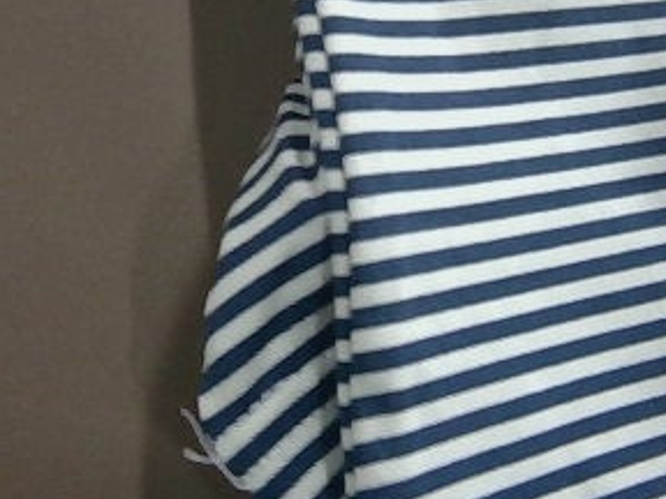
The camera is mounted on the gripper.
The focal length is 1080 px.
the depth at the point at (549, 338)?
around 18.3 cm

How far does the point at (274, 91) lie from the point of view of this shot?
around 19.3 cm

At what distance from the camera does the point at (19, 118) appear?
around 18.5 cm

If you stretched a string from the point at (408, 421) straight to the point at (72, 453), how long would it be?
around 5.5 cm

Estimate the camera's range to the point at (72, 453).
around 17.9 cm

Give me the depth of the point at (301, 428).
around 17.4 cm

